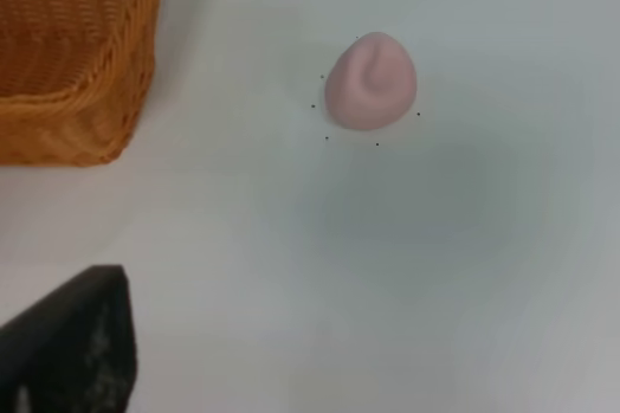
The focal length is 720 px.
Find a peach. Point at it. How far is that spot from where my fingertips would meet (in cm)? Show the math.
Where the fingertips would meet: pixel (396, 309), depth ≈ 12.0 cm
Peach: pixel (369, 82), depth ≈ 48.0 cm
Ahead = object depth - fingertip depth = 48.0 - 12.0 = 36.0 cm
Right of the fingertips ≈ -1.0 cm
Down from the fingertips ≈ -6.2 cm
Distance = √(ahead² + right² + down²) = √(36.0² + (-1.0)² + (-6.2)²) = 36.5 cm
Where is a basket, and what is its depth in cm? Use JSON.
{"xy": [71, 46], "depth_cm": 56.3}
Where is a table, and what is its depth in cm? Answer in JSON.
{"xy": [556, 11], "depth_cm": 57.8}
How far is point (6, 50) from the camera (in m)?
0.561
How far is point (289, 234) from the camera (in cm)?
44.2
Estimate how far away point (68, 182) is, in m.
0.473
